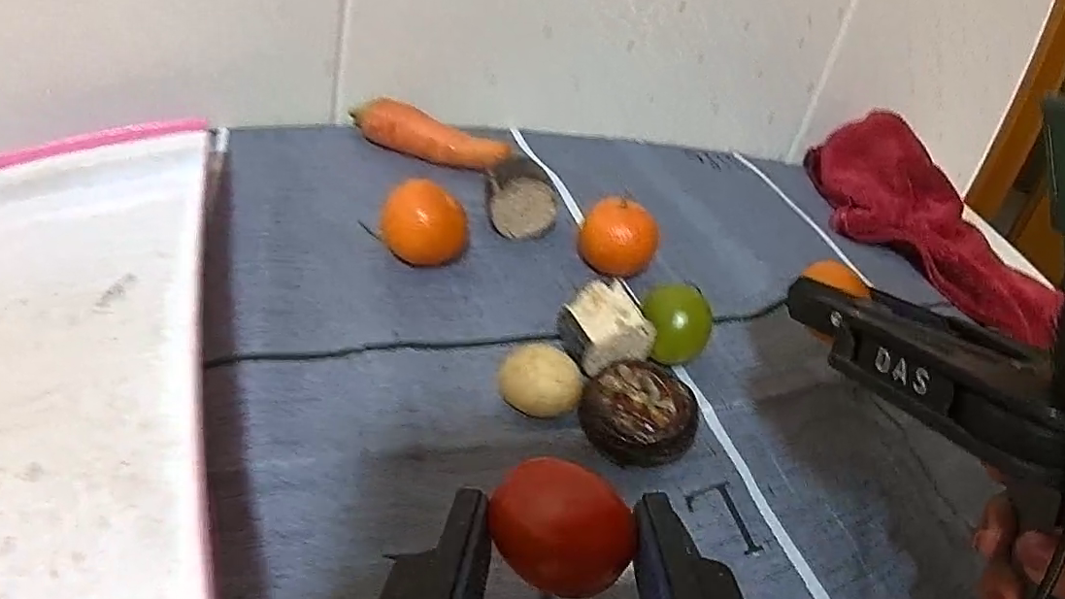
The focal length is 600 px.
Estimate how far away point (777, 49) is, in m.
0.422
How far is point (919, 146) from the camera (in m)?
0.423
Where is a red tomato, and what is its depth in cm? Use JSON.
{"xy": [561, 526], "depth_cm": 10.7}
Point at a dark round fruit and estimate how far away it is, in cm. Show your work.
Position in the image: (639, 413)
Opposite edges: (610, 366), (665, 462)
Size in the image = √((665 - 610)² + (462 - 366)²) = 111 px
Real size ≈ 3.9 cm
Distance = focal length · real size / size in the image = 600 · 3.9 / 111 = 21.1 cm
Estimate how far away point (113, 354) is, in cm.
18.2
